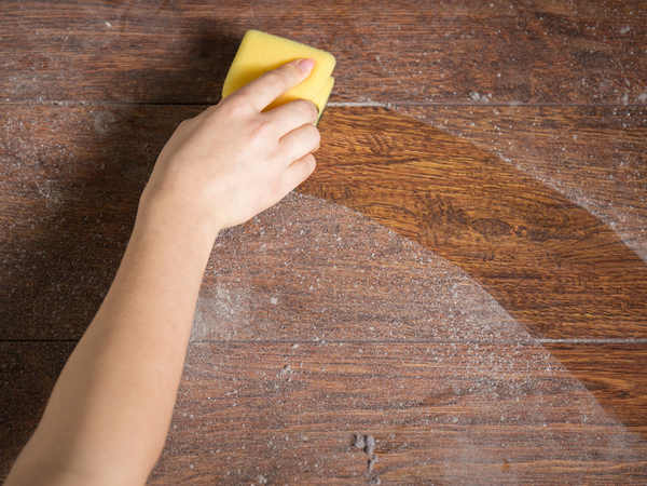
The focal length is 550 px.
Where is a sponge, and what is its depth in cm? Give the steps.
Pixel: (274, 57)
Opposite edges: (234, 57), (333, 80)
Size in pixels = sqrt((333 - 234)^2 + (80 - 57)^2) = 102 px
True size: about 7.2 cm
Distance from the camera = focal length * true size / size in pixels = 550 * 7.2 / 102 = 38.8 cm
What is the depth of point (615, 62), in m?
0.427
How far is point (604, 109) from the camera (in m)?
0.420
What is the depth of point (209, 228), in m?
0.344
